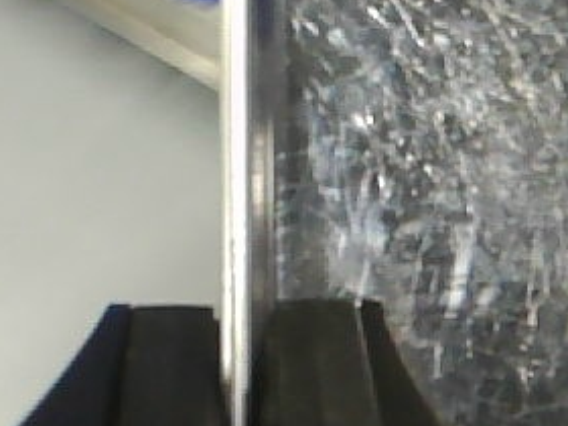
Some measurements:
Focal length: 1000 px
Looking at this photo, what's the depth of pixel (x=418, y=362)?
6.2 inches
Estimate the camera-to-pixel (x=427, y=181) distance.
6.3 inches
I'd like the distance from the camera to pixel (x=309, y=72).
6.2 inches
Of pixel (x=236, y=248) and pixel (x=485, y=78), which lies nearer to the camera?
Pixel (x=236, y=248)
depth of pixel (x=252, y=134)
5.9 inches
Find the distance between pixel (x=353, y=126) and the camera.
6.2 inches
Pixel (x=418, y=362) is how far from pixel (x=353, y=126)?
1.4 inches
